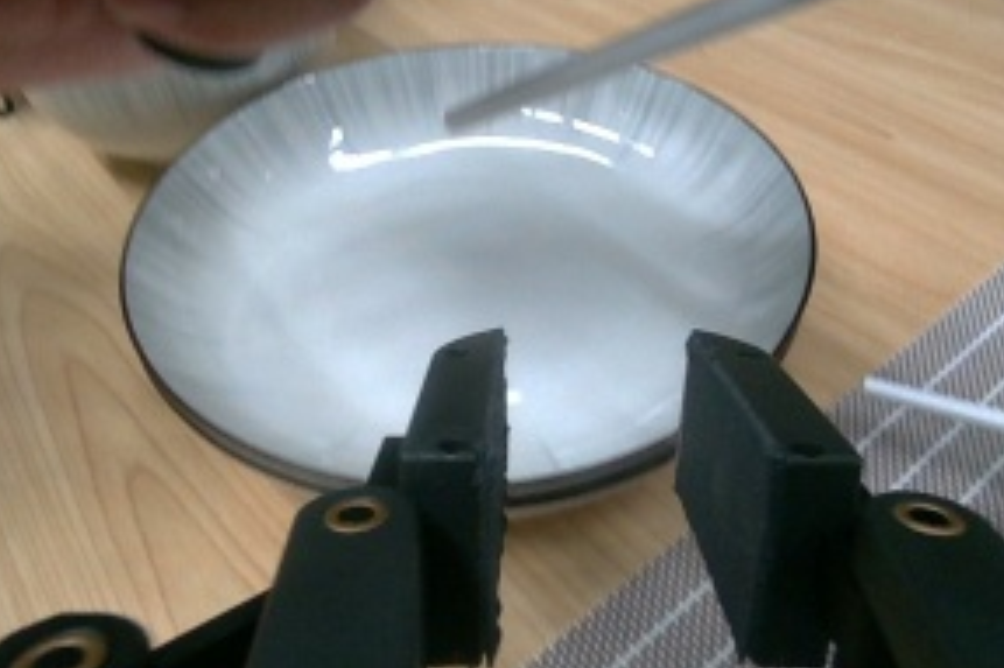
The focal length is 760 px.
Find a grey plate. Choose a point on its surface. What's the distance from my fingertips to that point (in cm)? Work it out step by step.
Where the fingertips would meet: at (580, 407), depth ~ 11.2 cm
Grey plate: at (306, 295), depth ~ 22.3 cm
Forward = object depth - fingertip depth = 22.3 - 11.2 = 11.1 cm
Right of the fingertips ~ -7.1 cm
Down from the fingertips ~ -2.6 cm
Straight-line distance = sqrt(forward**2 + right**2 + down**2) = sqrt(11.1**2 + (-7.1)**2 + (-2.6)**2) = 13.4 cm
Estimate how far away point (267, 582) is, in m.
0.17
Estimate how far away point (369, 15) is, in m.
0.37
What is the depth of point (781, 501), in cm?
7.1
